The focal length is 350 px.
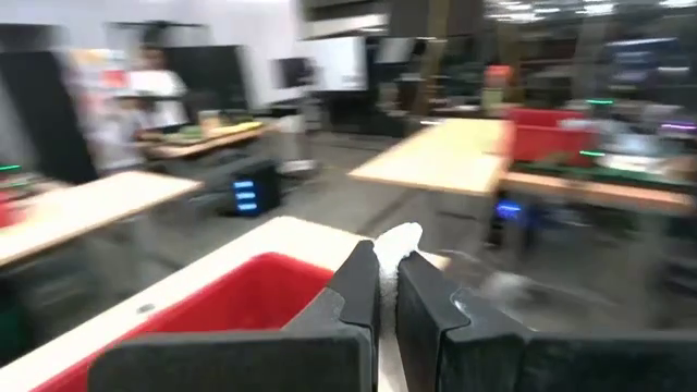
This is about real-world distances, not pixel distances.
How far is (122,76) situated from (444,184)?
133.08 inches

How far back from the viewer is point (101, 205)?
6.061ft

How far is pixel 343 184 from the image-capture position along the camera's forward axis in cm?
359.8

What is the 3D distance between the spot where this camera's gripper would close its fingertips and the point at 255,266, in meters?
0.780

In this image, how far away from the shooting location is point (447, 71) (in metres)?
3.585

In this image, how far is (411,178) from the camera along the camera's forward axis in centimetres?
193.3

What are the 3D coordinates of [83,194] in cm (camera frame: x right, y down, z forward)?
(-156.9, -3.1, 204.2)

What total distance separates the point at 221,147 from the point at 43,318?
2128 mm

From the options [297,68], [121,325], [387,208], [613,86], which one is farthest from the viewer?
[297,68]

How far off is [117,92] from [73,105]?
1.590 ft

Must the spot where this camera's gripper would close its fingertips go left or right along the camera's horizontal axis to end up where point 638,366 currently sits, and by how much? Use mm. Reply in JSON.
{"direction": "right", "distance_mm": 19}

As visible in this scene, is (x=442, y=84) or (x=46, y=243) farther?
(x=442, y=84)

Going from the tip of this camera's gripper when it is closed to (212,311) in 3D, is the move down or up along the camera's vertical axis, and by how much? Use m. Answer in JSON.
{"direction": "down", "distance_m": 0.215}

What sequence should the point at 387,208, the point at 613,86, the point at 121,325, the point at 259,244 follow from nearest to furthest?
the point at 121,325, the point at 259,244, the point at 613,86, the point at 387,208

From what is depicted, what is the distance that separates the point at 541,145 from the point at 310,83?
3.301 meters

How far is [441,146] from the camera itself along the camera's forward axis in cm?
237.2

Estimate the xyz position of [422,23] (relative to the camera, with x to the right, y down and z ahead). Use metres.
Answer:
(0.749, -1.872, 3.726)

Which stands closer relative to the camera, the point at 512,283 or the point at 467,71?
the point at 512,283

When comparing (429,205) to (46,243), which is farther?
(429,205)

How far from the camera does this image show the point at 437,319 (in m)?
0.062

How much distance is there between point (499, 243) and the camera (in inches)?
90.26

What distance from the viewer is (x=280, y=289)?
84.8 centimetres

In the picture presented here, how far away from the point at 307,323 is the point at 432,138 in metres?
2.636

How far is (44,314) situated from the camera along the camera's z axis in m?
2.093

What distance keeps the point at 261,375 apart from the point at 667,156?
2.216 metres

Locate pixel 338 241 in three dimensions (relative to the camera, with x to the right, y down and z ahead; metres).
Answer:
(-0.050, 0.155, 1.316)

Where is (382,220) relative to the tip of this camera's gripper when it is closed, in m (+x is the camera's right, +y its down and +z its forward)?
(0.243, 0.150, 2.751)
